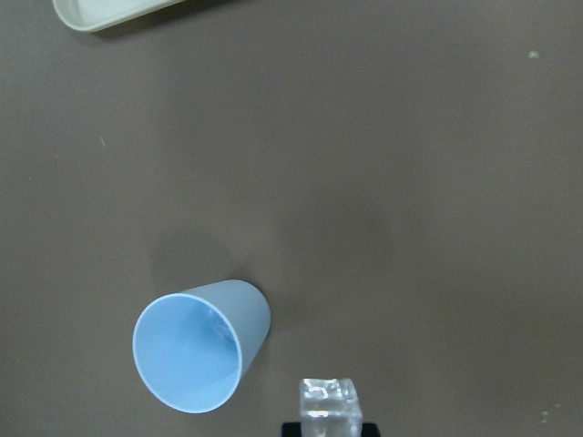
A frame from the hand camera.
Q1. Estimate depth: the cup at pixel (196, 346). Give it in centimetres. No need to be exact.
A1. 32

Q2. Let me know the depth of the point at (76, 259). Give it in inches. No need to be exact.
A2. 15

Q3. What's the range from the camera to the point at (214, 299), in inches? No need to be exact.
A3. 10

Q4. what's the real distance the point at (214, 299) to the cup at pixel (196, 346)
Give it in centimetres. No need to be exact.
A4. 8

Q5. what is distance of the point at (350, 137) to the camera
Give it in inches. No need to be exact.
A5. 12

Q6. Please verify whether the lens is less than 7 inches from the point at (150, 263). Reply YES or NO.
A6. NO

